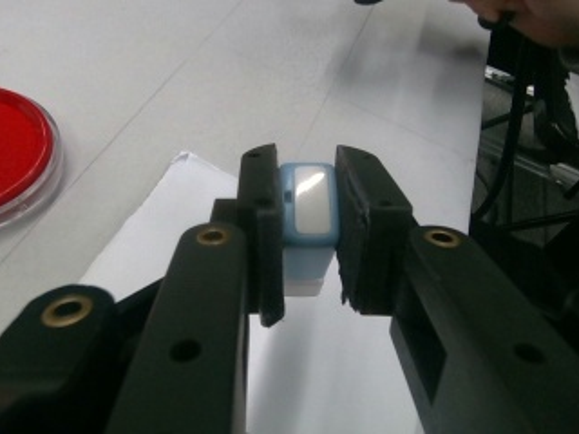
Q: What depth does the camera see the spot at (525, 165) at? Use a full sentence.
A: In this image, the depth of the spot at (525, 165) is roughly 140.4 centimeters.
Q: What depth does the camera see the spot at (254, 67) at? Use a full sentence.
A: In this image, the depth of the spot at (254, 67) is roughly 26.0 centimeters.
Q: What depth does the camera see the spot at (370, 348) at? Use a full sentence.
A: In this image, the depth of the spot at (370, 348) is roughly 17.9 centimeters.
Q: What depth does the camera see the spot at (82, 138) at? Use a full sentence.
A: In this image, the depth of the spot at (82, 138) is roughly 20.0 centimeters.
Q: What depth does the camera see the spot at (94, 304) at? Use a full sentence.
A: In this image, the depth of the spot at (94, 304) is roughly 6.2 centimeters.
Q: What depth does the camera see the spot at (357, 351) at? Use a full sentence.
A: In this image, the depth of the spot at (357, 351) is roughly 17.7 centimeters.
